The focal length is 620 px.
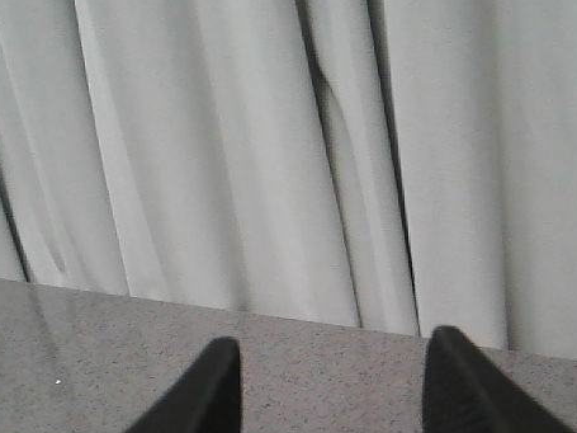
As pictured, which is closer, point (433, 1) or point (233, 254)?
point (433, 1)

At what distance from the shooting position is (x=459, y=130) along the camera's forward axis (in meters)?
0.590

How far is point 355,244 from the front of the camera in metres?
0.710

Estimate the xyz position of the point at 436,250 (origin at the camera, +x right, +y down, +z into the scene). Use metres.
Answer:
(0.155, 0.036, 0.641)

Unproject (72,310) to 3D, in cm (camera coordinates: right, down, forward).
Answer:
(-30.8, 13.4, 92.4)

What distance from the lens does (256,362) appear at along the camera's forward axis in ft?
2.287

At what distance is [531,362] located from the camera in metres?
0.610

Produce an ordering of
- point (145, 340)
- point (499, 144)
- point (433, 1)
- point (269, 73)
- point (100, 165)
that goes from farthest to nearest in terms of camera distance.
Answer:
1. point (100, 165)
2. point (145, 340)
3. point (269, 73)
4. point (499, 144)
5. point (433, 1)

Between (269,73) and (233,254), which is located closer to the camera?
(269,73)

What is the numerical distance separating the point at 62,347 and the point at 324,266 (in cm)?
35.2

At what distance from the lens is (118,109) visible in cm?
77.7

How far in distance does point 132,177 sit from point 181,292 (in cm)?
17.2

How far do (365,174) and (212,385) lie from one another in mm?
573

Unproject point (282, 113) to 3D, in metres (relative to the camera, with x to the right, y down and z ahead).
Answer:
(-0.007, -0.113, 0.685)

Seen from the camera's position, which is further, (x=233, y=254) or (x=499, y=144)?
(x=233, y=254)

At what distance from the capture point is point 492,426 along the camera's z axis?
0.255 ft

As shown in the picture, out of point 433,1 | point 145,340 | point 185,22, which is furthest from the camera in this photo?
point 145,340

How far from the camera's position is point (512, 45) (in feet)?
1.870

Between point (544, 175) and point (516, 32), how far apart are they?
5.50 inches

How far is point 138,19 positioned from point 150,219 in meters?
0.249

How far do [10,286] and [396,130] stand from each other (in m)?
0.735

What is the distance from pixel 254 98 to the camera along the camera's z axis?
27.83 inches

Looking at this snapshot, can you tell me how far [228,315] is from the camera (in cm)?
82.2
